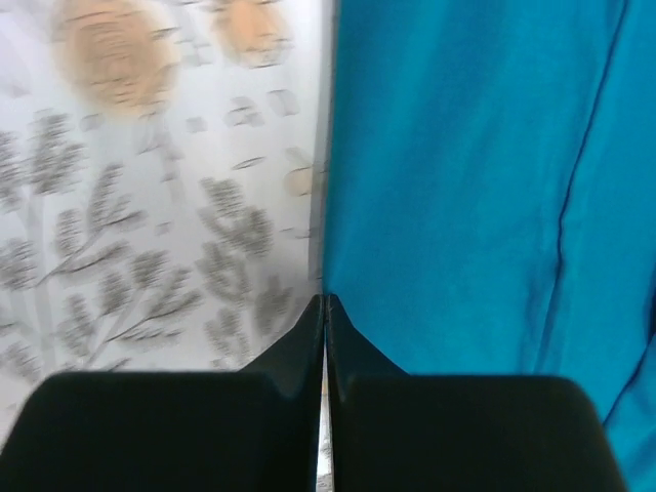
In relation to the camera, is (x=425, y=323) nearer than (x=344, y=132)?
No

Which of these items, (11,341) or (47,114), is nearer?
(47,114)

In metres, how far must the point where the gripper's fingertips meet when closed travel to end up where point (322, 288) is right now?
0.006

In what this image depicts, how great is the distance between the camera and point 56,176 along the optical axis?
0.122 metres

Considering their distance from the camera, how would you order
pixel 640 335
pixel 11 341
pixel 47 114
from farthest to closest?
pixel 640 335, pixel 11 341, pixel 47 114

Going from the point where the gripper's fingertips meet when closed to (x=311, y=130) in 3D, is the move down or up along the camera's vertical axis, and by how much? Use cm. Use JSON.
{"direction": "up", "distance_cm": 5.7}

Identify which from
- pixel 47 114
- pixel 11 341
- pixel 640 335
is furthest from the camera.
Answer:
pixel 640 335

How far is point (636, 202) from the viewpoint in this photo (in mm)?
154

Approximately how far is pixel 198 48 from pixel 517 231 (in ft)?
0.411

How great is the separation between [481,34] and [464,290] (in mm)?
90

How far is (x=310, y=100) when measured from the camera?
124mm

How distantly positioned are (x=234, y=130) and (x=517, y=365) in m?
0.151

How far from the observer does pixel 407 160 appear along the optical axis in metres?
0.136

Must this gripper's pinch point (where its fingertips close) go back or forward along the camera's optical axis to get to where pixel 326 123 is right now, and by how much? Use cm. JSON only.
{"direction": "back", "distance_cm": 2.2}

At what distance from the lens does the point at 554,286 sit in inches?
6.50

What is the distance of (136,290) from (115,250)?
0.053 feet

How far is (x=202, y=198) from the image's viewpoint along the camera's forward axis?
0.131m

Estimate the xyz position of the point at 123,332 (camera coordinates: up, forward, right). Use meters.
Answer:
(-0.030, 0.147, -0.075)

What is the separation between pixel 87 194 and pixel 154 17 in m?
0.056

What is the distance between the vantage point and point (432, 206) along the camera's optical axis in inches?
5.65

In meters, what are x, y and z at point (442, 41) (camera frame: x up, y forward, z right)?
(0.064, 0.123, 0.035)

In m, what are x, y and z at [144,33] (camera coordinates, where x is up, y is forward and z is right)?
(0.060, 0.110, -0.051)

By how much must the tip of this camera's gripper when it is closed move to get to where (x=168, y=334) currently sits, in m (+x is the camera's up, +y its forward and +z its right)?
(-0.012, 0.001, -0.059)

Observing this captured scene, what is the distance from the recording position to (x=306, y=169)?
0.132 m

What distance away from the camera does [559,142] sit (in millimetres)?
141

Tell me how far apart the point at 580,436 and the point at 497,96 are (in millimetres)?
125

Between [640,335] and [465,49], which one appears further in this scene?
[640,335]
